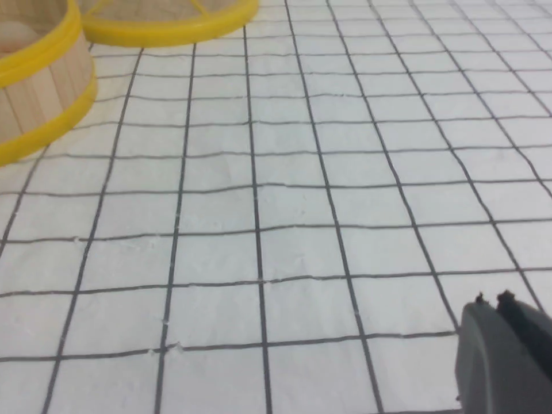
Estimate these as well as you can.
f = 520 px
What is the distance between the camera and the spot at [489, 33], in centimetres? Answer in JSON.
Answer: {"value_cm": 53.8}
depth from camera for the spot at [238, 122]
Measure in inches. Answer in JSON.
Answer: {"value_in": 15.9}
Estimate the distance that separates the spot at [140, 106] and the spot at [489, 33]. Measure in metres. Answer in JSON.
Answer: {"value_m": 0.362}
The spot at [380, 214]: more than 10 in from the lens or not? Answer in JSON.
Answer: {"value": true}
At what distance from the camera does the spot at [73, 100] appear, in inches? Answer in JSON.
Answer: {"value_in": 15.5}
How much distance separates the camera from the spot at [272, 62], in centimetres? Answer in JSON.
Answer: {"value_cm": 48.3}
